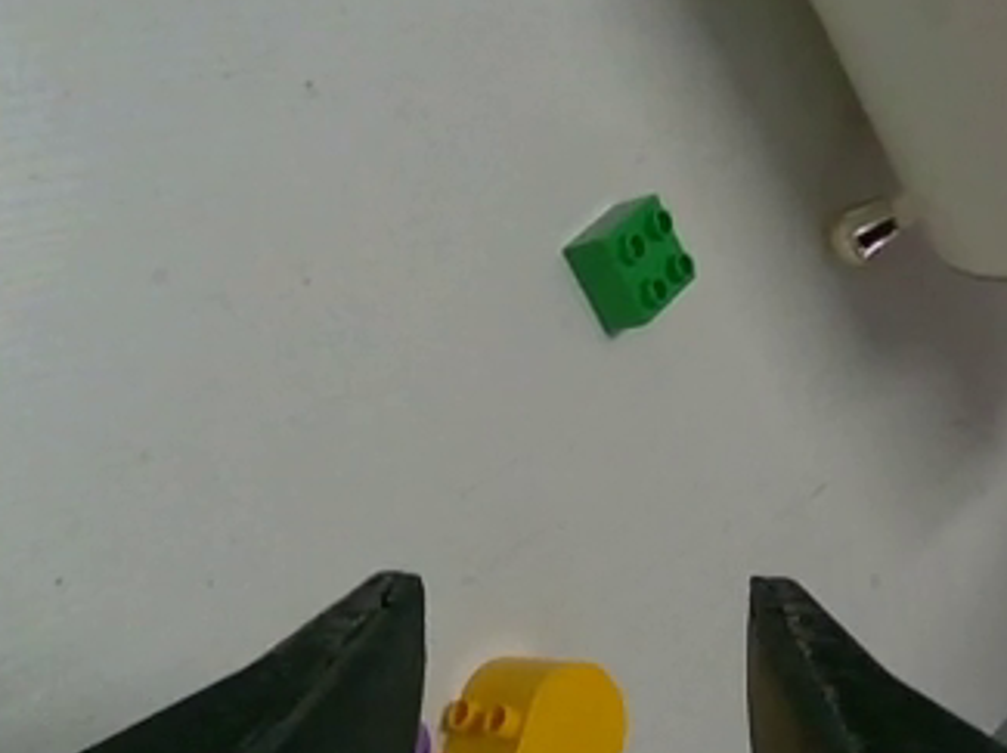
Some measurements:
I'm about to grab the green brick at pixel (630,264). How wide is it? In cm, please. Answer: 3.5
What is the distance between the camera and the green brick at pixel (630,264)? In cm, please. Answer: 38.5
